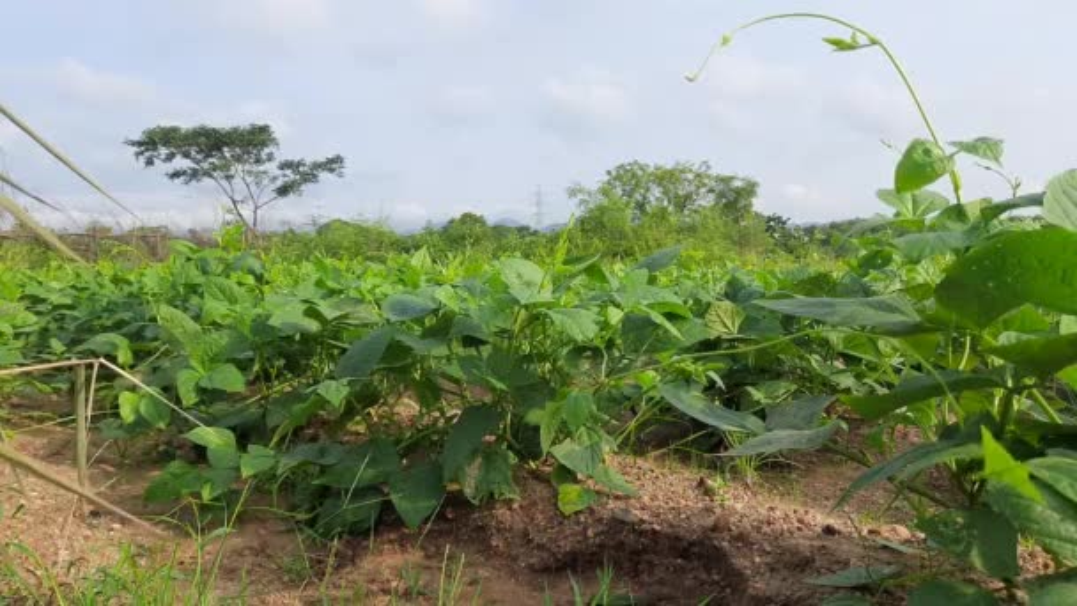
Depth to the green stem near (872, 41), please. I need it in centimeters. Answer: 119.2 cm
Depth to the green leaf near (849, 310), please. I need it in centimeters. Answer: 106.7 cm
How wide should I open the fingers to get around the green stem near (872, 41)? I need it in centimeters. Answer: 0.3 cm
